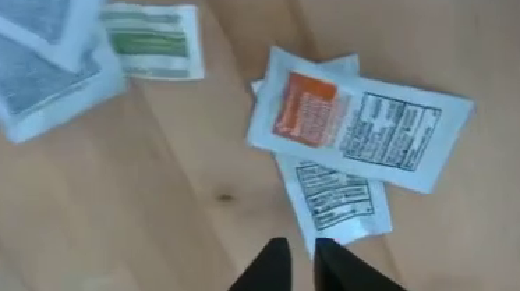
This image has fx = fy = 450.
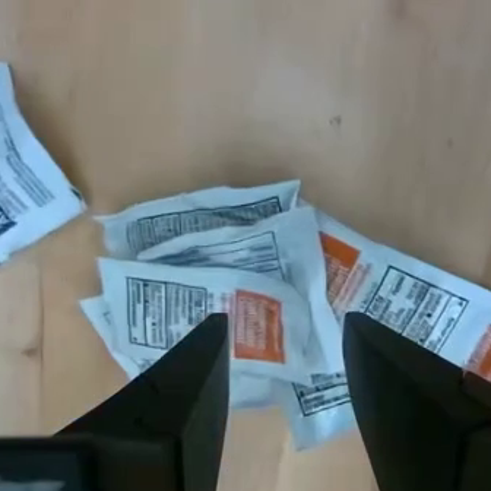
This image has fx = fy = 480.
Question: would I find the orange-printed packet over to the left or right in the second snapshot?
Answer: Left.

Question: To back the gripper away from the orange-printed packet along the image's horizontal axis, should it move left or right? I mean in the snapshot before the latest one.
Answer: Left.

